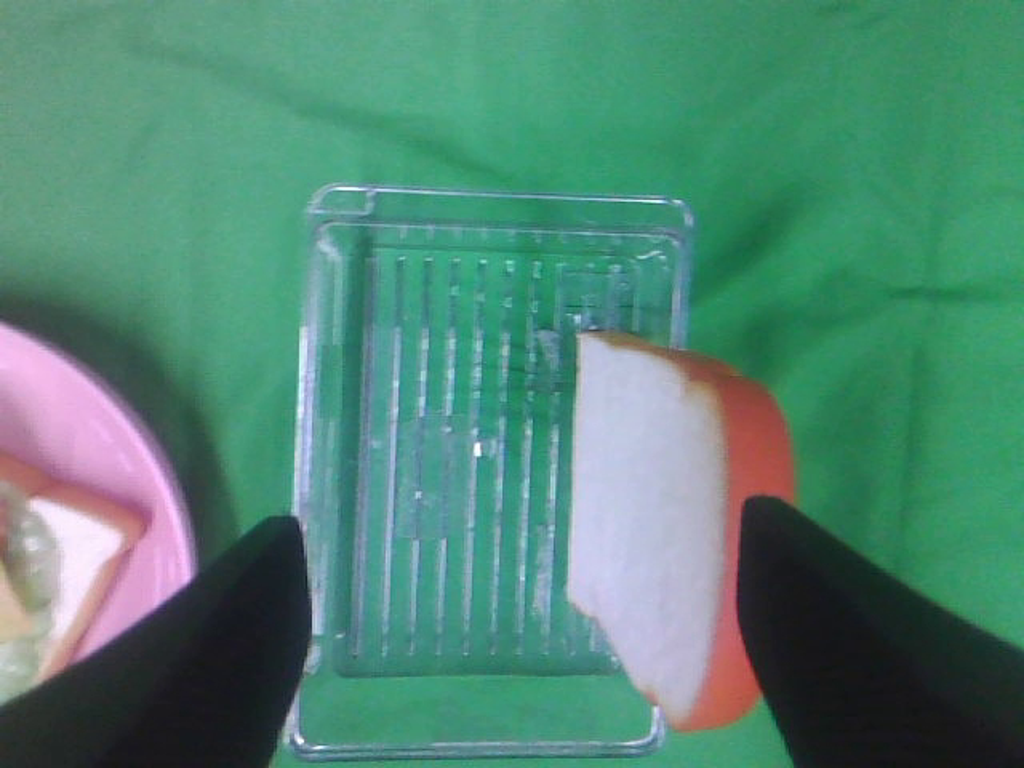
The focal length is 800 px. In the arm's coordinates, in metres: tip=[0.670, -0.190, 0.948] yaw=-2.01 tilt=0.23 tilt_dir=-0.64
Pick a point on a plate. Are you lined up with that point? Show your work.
Plate: pixel (66, 423)
Going straight down, the gripper lands at: (476, 355)
Gap right in the picture ≈ -0.159 m
Gap up in the picture ≈ -0.025 m
Picture right, in the arm's axes = (cos(yaw), sin(yaw)) = (cos(-2.01), sin(-2.01)) = (-0.425, -0.905)
Picture up, in the arm's axes = (-sin(yaw), cos(yaw)) = (0.905, -0.425)
Move = gap right × picture right + gap up × picture up = -0.159 × (-0.425, -0.905) + (-0.025) × (0.905, -0.425) = (0.045, 0.155) m
New position = tip + move = (0.670, -0.190) + (0.045, 0.155) = (0.715, -0.035) m
Distance to move = √(0.045² + 0.155²) = 0.161 m
Lined up (within 0.02 m)? 0.161 ≥ 0.02, so no
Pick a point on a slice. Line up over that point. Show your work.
Slice: pixel (680, 439)
Going straight down, the gripper lands at: (476, 355)
Gap right in the picture ≈ 0.055 m
Gap up in the picture ≈ -0.007 m
Picture right, in the arm's axes = (cos(yaw), sin(yaw)) = (cos(-2.01), sin(-2.01)) = (-0.425, -0.905)
Picture up, in the arm's axes = (-sin(yaw), cos(yaw)) = (0.905, -0.425)
Move = gap right × picture right + gap up × picture up = 0.055 × (-0.425, -0.905) + (-0.007) × (0.905, -0.425) = (-0.030, -0.047) m
New position = tip + move = (0.670, -0.190) + (-0.030, -0.047) = (0.640, -0.237) m
Distance to move = √((-0.030)² + (-0.047)²) = 0.056 m
Already lined up (within 0.02 m)? 0.056 ≥ 0.02, so no
